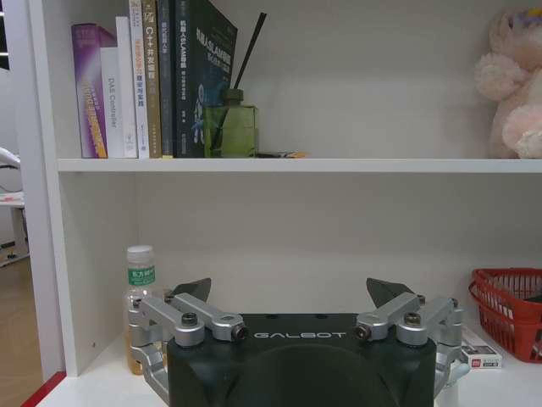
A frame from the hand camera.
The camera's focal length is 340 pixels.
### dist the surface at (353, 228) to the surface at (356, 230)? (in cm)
Measured point to point, the surface at (353, 228) and the surface at (356, 230) are 0.7 cm apart.

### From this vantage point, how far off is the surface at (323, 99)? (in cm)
The range from the camera to the surface at (323, 99) is 68.4 cm.

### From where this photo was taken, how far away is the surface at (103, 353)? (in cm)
From where the picture was taken, the surface at (103, 353) is about 59.9 cm away.

